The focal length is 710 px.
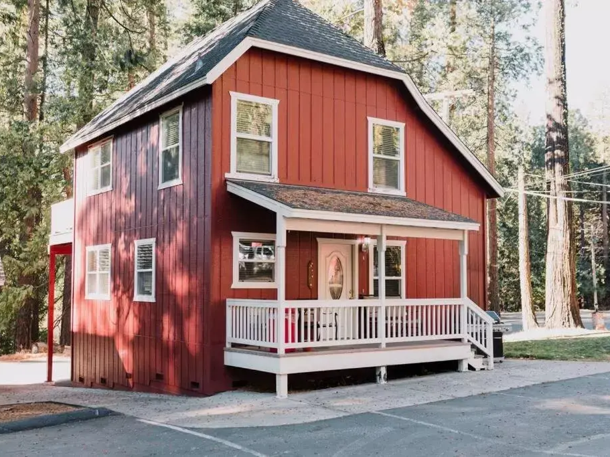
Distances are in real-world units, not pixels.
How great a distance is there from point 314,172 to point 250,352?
4.30 m

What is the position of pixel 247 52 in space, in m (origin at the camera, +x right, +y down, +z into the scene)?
(-1.14, -3.48, 13.96)

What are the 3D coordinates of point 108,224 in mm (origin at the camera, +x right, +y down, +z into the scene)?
(-5008, -102, 18019)

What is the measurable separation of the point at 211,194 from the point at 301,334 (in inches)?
128

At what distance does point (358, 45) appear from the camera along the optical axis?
16.8m

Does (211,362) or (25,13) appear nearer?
(211,362)

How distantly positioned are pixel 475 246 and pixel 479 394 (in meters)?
6.40

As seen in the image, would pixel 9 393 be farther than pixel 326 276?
Yes

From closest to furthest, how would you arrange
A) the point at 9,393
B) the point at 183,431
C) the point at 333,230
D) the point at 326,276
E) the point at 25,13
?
the point at 183,431, the point at 333,230, the point at 326,276, the point at 9,393, the point at 25,13

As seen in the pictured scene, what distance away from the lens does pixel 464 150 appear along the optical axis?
16.9 meters

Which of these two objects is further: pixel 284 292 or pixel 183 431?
pixel 284 292

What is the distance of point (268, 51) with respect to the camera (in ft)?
46.9

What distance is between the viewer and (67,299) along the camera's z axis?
30493 millimetres

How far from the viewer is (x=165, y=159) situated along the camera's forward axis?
15.3 meters

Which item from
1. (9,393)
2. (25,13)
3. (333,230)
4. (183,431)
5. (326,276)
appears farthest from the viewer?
(25,13)

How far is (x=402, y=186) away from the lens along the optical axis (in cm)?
1630

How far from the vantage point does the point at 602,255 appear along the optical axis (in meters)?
57.8

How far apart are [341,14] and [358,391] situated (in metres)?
18.2

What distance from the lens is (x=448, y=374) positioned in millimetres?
14284

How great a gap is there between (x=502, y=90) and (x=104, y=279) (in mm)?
25179

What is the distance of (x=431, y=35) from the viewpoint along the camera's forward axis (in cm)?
2898

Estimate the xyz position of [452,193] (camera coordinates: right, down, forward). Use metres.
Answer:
(3.63, -0.87, 17.33)

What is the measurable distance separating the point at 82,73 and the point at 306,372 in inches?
742
